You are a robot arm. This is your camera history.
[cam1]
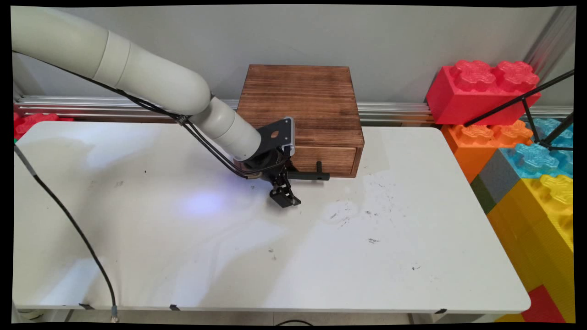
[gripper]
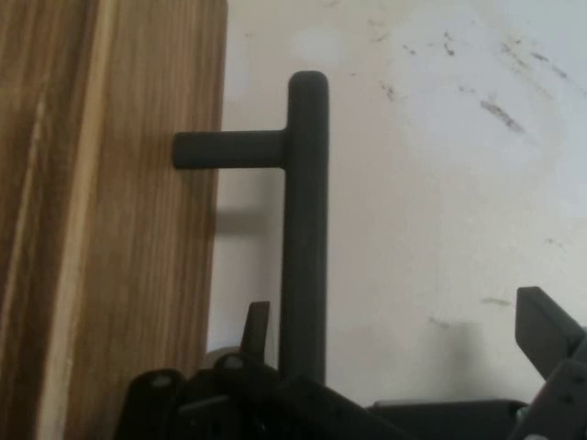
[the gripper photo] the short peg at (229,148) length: 4.0 cm
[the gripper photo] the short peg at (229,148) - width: 1.3 cm
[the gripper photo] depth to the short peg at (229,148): 19.4 cm
